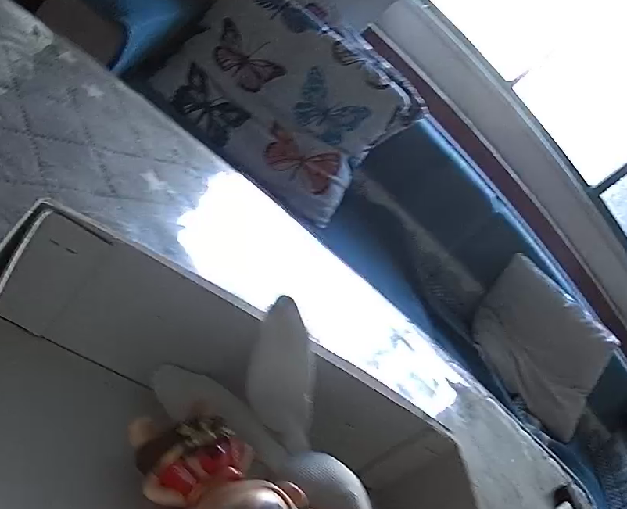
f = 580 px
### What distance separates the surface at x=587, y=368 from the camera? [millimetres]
Roughly 1957 millimetres.

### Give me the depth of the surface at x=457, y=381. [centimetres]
I'd estimate 60.7 centimetres.

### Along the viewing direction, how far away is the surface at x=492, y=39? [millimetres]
The camera is 2463 millimetres from the surface at x=492, y=39.

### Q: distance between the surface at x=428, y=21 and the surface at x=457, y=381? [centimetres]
208.0 centimetres or so.

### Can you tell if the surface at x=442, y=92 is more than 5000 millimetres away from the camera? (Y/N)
N

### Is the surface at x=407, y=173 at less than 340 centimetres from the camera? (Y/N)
Y

